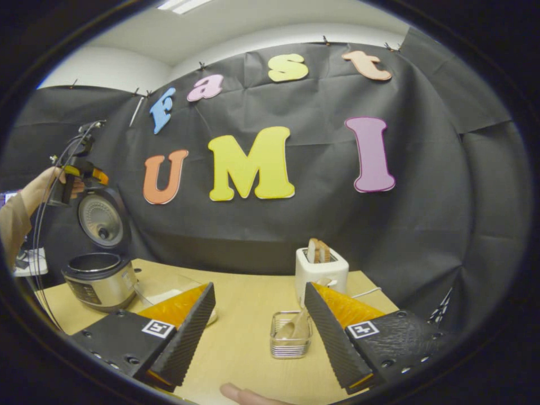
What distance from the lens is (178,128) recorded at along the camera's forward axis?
32.72 inches

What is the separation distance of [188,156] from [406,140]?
3.043ft

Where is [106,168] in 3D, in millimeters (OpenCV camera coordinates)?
(-978, -272, 772)

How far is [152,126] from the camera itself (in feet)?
2.895

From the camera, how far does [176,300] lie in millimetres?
98

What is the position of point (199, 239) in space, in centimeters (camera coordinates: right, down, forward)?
(-30.4, 17.7, 75.2)

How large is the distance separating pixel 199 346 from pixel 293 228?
52.1 centimetres

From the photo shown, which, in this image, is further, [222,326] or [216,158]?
[216,158]

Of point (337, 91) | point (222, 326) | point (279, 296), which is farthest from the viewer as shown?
point (337, 91)

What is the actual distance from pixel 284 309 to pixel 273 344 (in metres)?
0.216

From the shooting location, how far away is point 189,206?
76.5 cm

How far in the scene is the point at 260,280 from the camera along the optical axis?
2.186ft

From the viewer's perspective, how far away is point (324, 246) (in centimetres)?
50.5

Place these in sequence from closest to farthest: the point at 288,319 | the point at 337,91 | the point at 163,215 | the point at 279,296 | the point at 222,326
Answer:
the point at 288,319
the point at 222,326
the point at 279,296
the point at 337,91
the point at 163,215

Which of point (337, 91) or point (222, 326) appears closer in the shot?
point (222, 326)

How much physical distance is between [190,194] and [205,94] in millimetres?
625

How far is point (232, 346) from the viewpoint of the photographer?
10.99 inches

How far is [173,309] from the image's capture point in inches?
3.31

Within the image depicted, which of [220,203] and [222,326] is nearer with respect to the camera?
[222,326]

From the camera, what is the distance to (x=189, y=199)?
767 mm

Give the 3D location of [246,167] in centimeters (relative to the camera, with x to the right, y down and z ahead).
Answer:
(-8.7, -15.2, 69.5)

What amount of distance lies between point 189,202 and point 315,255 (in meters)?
0.583

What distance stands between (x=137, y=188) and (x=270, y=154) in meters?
0.767
